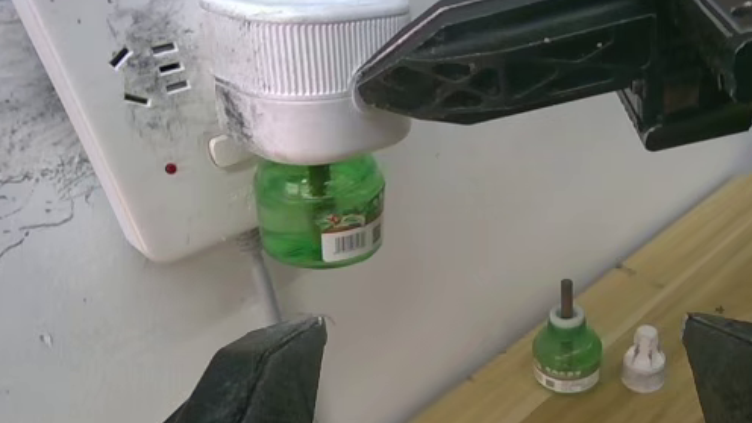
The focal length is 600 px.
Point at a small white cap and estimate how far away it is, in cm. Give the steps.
Position in the image: (645, 361)
Endpoints: (643, 326), (643, 393)
Size in pixels = 393 - 326 = 67 px
Physical size: about 4.1 cm
Distance = focal length * physical size / size in pixels = 600 * 4.1 / 67 = 36.7 cm
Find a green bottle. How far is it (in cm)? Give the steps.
Position in the image: (567, 346)
Endpoints: (567, 281), (567, 393)
Size in pixels = 393 - 281 = 112 px
Physical size: about 7.1 cm
Distance = focal length * physical size / size in pixels = 600 * 7.1 / 112 = 38.0 cm
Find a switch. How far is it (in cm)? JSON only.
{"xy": [226, 155], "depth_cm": 22.2}
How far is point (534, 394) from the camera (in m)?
0.38
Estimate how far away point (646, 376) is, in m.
0.37
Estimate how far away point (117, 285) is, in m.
0.24
